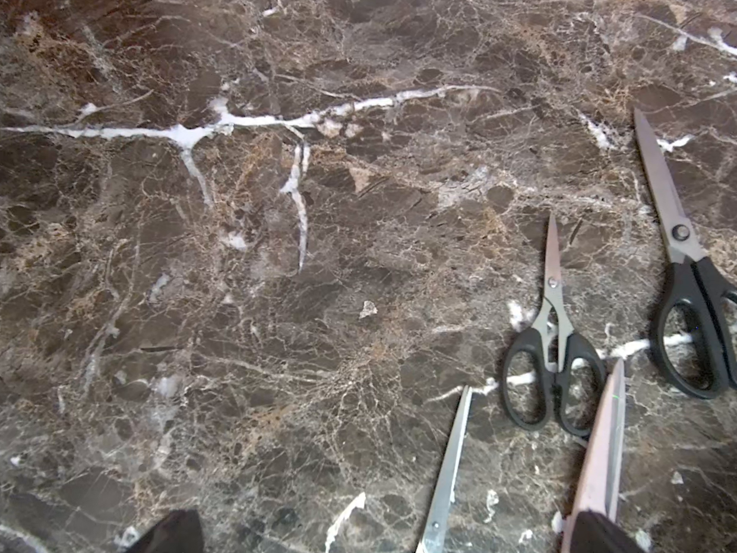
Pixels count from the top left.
**Question:** what depth is the top black-handled scissors at <696, 291> at
**Answer:** About 23 cm

**Question:** From the wrist camera, does the top black-handled scissors at <696, 291> show up left or right of the gripper?
**Answer:** Right

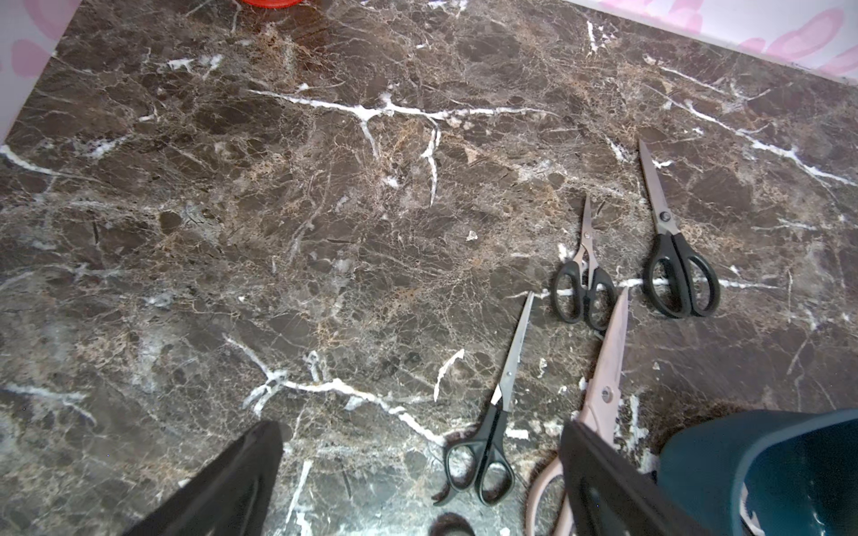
**Question:** what depth is the top black-handled scissors at <675, 253> at
**Answer:** About 27 cm

**Question:** From the wrist camera, does the all-black scissors at <582, 295> show up left or right of the gripper?
**Answer:** Right

